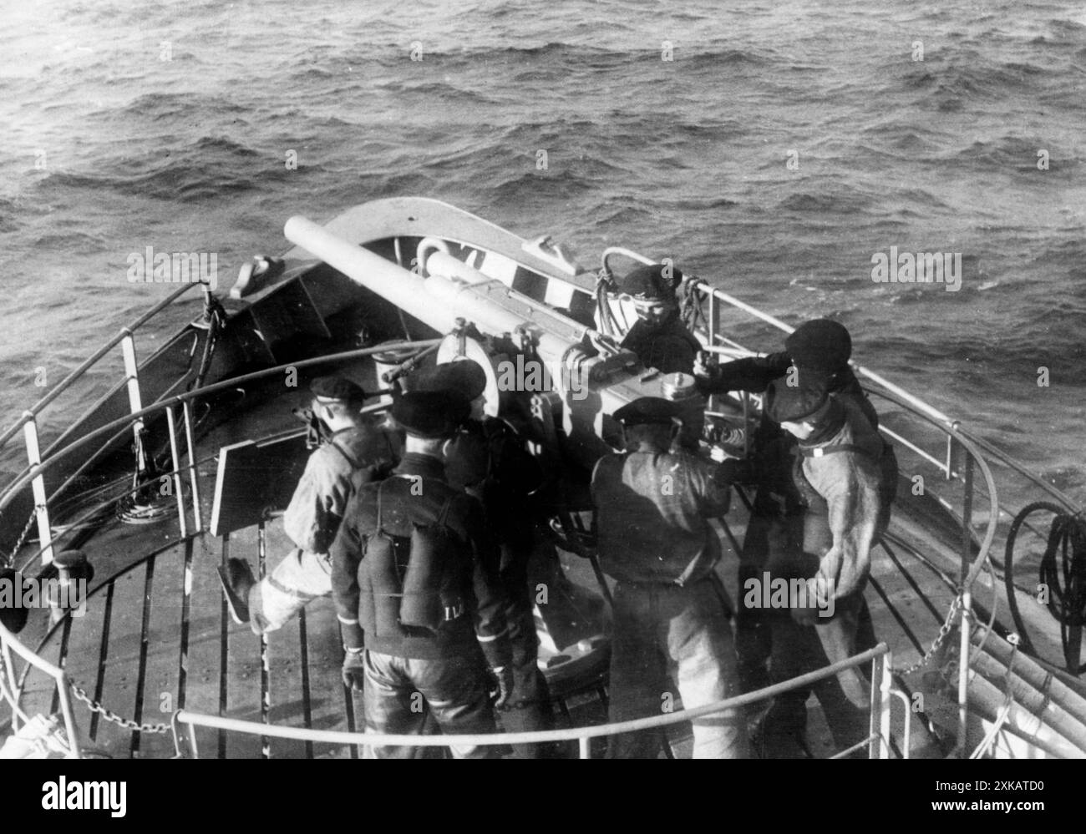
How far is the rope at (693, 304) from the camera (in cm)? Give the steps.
Endpoints: (696, 276), (692, 331)
Real size ≈ 35.9 cm
Size in pixels = √((696 - 692)² + (331 - 276)²) = 55 px
Focal length ≈ 1280 px
Distance from the camera = focal length · real size / size in pixels = 1280 · 35.9 / 55 = 835.5 cm
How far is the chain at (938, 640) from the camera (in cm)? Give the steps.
Endpoints: (966, 595), (893, 675)
Real size ≈ 46.6 cm
Size in pixels = √((966 - 893)² + (675 - 595)²) = 108 px
Distance from the camera = focal length · real size / size in pixels = 1280 · 46.6 / 108 = 552.3 cm
